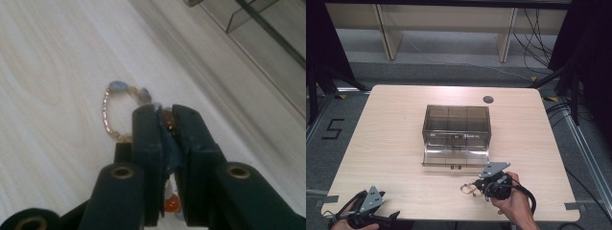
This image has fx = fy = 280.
From the lens, the point at column 33, row 201 is about 14 centimeters away.
The distance from the camera to the point at column 95, row 162 is 15 centimeters.
The photo places the point at column 88, row 126 at a depth of 16 centimeters.
Comparing how far the point at column 250, row 9 and the point at column 206, row 41 are from the camera, the nearer is the point at column 250, row 9.
Between the point at column 95, row 162 and the point at column 33, row 201, the distance is 4 centimeters.
In this image, the depth of the point at column 65, row 32 is roughly 18 centimeters.
From the viewpoint of this photo, the point at column 81, row 72 is 17 centimeters away.
